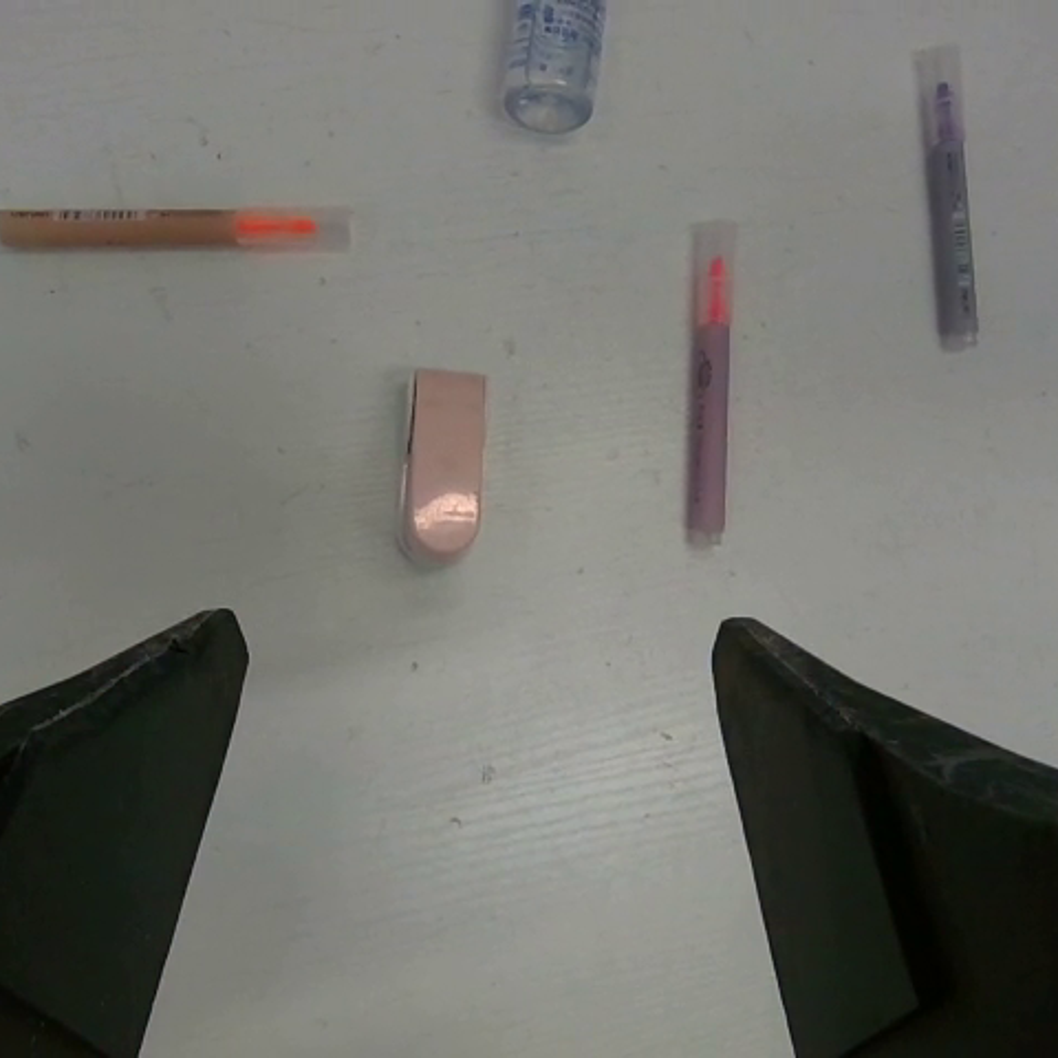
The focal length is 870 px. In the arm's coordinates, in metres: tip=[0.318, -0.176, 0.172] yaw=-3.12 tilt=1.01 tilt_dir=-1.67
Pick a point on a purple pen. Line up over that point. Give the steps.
Purple pen: pixel (715, 241)
Where the gripper would land: (407, 633)
Error right in the image ≈ 0.113 m
Error up in the image ≈ 0.148 m
Image right, in the arm's axes = (cos(yaw), sin(yaw)) = (cos(-3.12), sin(-3.12)) = (-1.000, -0.022)
Image up, in the arm's axes = (-sin(yaw), cos(yaw)) = (0.022, -1.000)
Move = error right × image right + error up × image up = 0.113 × (-1.000, -0.022) + 0.148 × (0.022, -1.000) = (-0.110, -0.150) m
Goal = tip + move = (0.318, -0.176) + (-0.110, -0.150) = (0.208, -0.326) m
Length of the move = √((-0.110)² + (-0.150)²) = 0.186 m
Lined up already (within 0.02 m)? 0.186 ≥ 0.02, so no
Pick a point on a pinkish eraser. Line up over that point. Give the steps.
Pinkish eraser: pixel (441, 497)
Where the gripper would land: (407, 633)
Error right in the image ≈ 0.007 m
Error up in the image ≈ 0.042 m
Image right, in the arm's axes = (cos(yaw), sin(yaw)) = (cos(-3.12), sin(-3.12)) = (-1.000, -0.022)
Image up, in the arm's axes = (-sin(yaw), cos(yaw)) = (0.022, -1.000)
Move = error right × image right + error up × image up = 0.007 × (-1.000, -0.022) + 0.042 × (0.022, -1.000) = (-0.006, -0.042) m
Goal = tip + move = (0.318, -0.176) + (-0.006, -0.042) = (0.312, -0.218) m
Length of the move = √((-0.006)² + (-0.042)²) = 0.042 m
Lined up already (within 0.02 m)? 0.042 ≥ 0.02, so no
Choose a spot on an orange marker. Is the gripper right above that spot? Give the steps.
Orange marker: pixel (25, 230)
Where the gripper would land: (407, 633)
Error right in the image ≈ -0.128 m
Error up in the image ≈ 0.131 m
Image right, in the arm's axes = (cos(yaw), sin(yaw)) = (cos(-3.12), sin(-3.12)) = (-1.000, -0.022)
Image up, in the arm's axes = (-sin(yaw), cos(yaw)) = (0.022, -1.000)
Move = error right × image right + error up × image up = -0.128 × (-1.000, -0.022) + 0.131 × (0.022, -1.000) = (0.131, -0.128) m
Goal = tip + move = (0.318, -0.176) + (0.131, -0.128) = (0.449, -0.304) m
Length of the move = √(0.131² + (-0.128)²) = 0.183 m
Lined up (within 0.02 m)? 0.183 ≥ 0.02, so no
